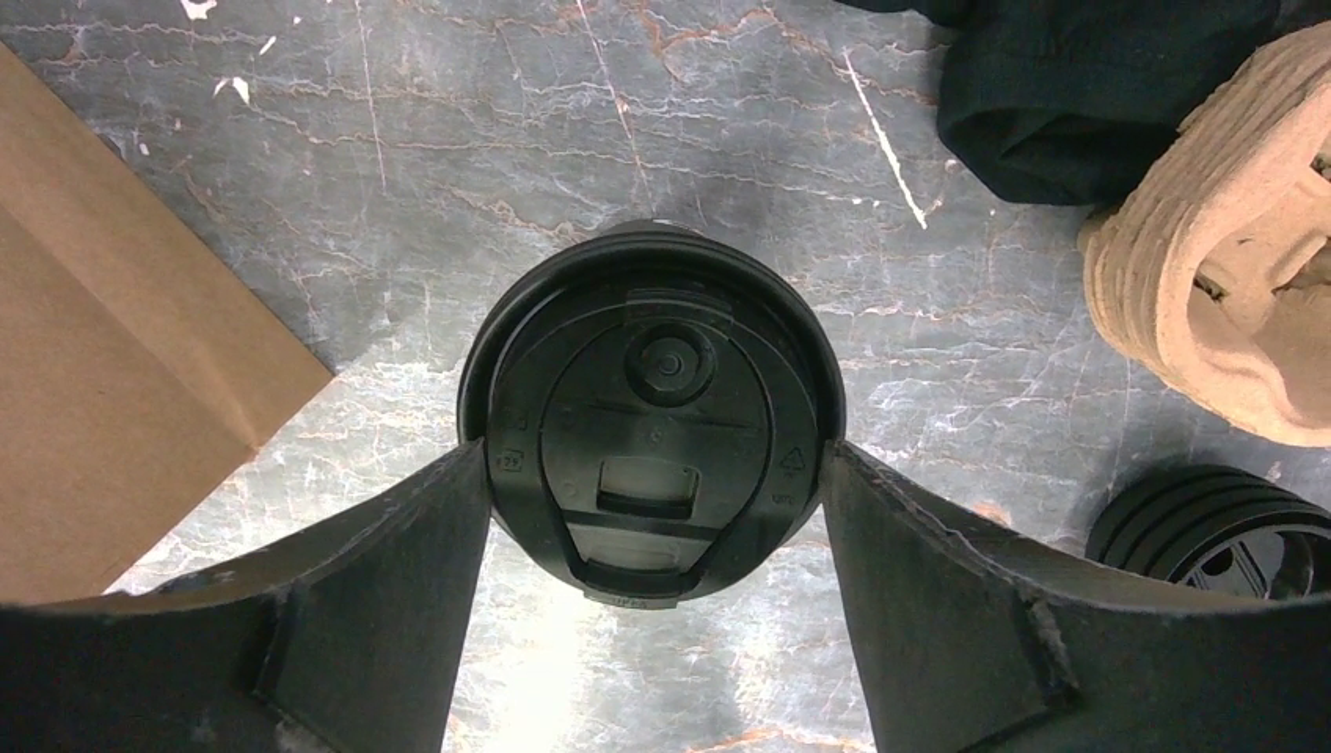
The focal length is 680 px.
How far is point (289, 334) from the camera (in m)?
0.257
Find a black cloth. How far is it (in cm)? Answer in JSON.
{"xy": [1079, 77], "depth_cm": 19.1}
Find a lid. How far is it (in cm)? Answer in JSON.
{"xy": [653, 400], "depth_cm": 14.6}
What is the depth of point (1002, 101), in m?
0.200
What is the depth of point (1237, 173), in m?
0.171
